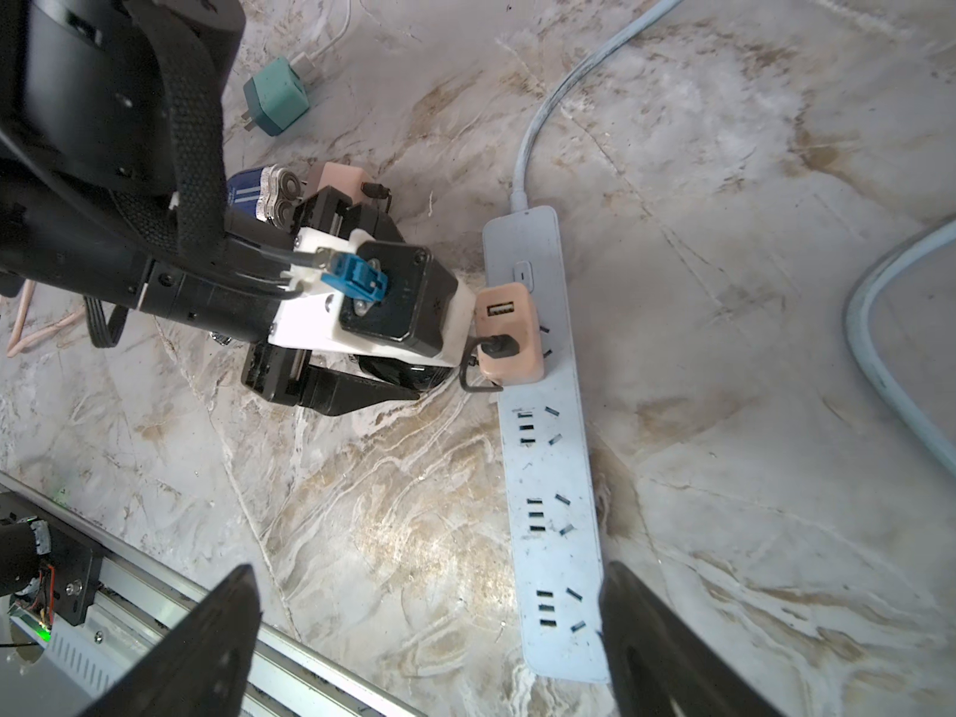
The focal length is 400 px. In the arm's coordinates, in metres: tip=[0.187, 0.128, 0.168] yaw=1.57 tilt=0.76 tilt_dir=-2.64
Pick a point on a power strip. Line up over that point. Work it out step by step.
Power strip: at (548, 498)
Spot straight below the gripper: (534, 503)
Gap right in the picture ≈ 0.008 m
Gap up in the picture ≈ 0.003 m
Picture right, in the arm's axes = (cos(yaw), sin(yaw)) = (cos(1.57), sin(1.57)) = (0.001, 1.000)
Picture up, in the arm's axes = (-sin(yaw), cos(yaw)) = (-1.000, 0.001)
Move = gap right · picture right + gap up · picture up = 0.008 · (0.001, 1.000) + 0.003 · (-1.000, 0.001) = (-0.003, 0.008) m
Goal = tip + move = (0.187, 0.128) + (-0.003, 0.008) = (0.184, 0.136) m
Distance to move = √((-0.003)² + 0.008²) = 0.009 m
Lined up to begin with (within 0.02 m)? 0.009 < 0.02, so yes
